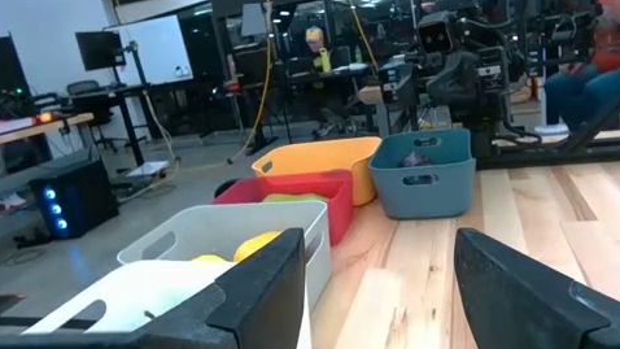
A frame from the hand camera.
Now determine: pixel column 291, row 226 or pixel column 52, row 160, which is farther from the camera?

Pixel column 52, row 160 is more distant.

Say how far pixel column 427, row 48 is from pixel column 310, row 136. Use meters.

Roughly 3.66 m.

How far is pixel column 310, row 135 from me, looking through this camera? Use meters.

Around 4.24 m.

Give me the range from the camera to pixel column 427, row 48. Use meters.

Roughly 0.57 m.

How far does pixel column 219, row 90 lie from the point of view of this shot? Use meters.

4.21 m or so.

Depth order question: does pixel column 388, row 1 come after pixel column 310, row 136 going away from the camera? Return a boolean.

False

